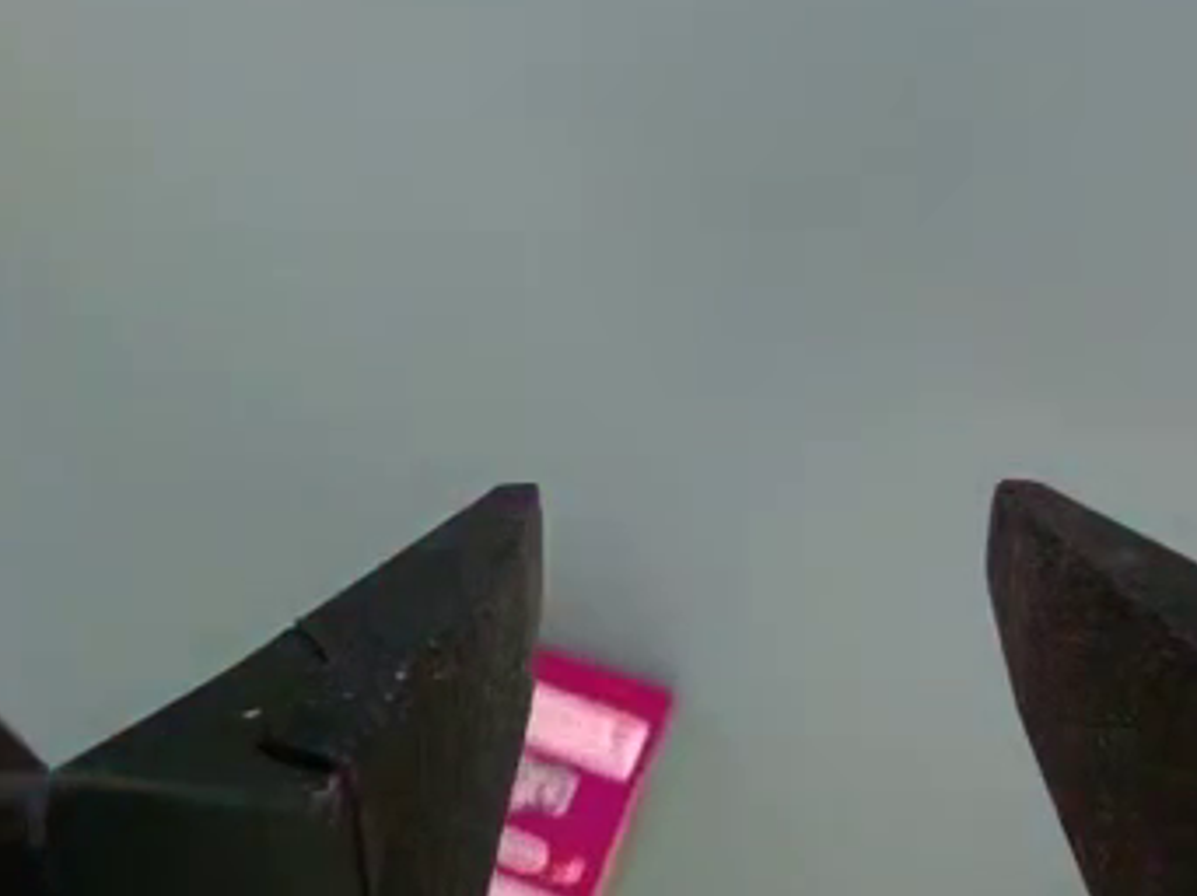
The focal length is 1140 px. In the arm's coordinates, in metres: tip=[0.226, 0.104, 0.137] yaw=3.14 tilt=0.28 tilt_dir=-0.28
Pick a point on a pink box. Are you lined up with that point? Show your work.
Pink box: at (561, 813)
Where the gripper would land: (919, 252)
Offset right in the image ≈ -0.059 m
Offset up in the image ≈ -0.102 m
Image right, in the arm's axes = (cos(yaw), sin(yaw)) = (cos(3.14), sin(3.14)) = (-1.000, 0.002)
Image up, in the arm's axes = (-sin(yaw), cos(yaw)) = (-0.002, -1.000)
Move = offset right · image right + offset up · image up = -0.059 · (-1.000, 0.002) + (-0.102) · (-0.002, -1.000) = (0.059, 0.102) m
Target = tip + move = (0.226, 0.104) + (0.059, 0.102) = (0.285, 0.206) m
Distance to move = √(0.059² + 0.102²) = 0.118 m
Lined up (within 0.02 m)? 0.118 ≥ 0.02, so no
